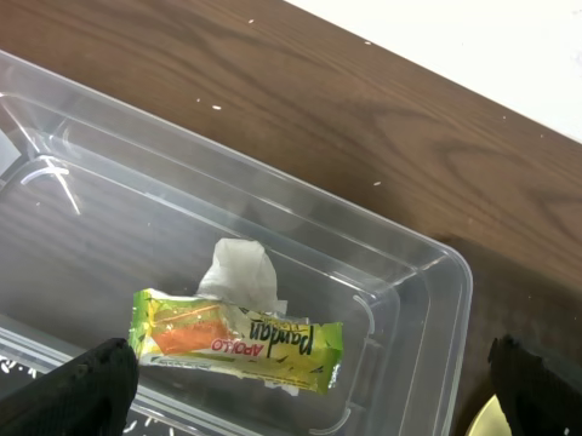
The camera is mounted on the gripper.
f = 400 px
The depth at the green-and-orange wrapper is 24 cm.
Based on the photo, the length of the green-and-orange wrapper is estimated at 13 cm.
The physical width of the green-and-orange wrapper comes out to 4 cm.
